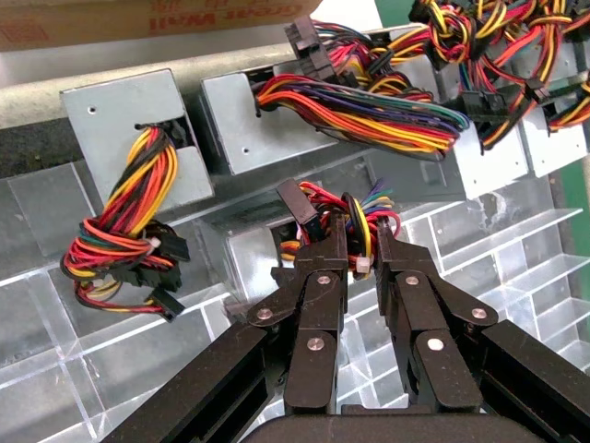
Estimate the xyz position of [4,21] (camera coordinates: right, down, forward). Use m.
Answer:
(-0.271, -0.188, 0.405)

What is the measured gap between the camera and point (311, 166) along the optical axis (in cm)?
43.3

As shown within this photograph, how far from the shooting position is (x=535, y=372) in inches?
3.07

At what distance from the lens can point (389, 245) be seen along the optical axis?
5.42 inches

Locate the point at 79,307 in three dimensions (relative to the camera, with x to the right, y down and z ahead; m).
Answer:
(-0.197, 0.080, 0.389)

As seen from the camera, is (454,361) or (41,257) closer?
(454,361)

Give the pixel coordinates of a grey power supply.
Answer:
(252, 257)

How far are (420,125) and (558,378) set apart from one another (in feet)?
0.574

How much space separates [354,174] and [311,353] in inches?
14.93

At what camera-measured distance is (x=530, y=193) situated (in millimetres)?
560

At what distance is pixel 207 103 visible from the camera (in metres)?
0.266

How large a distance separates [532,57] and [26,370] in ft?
1.700

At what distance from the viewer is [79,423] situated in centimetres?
39.4

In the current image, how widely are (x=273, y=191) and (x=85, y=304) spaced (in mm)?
209

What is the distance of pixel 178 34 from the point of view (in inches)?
21.07

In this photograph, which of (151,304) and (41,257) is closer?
(151,304)

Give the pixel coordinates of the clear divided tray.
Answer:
(512, 259)

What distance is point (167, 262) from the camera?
26.3 cm
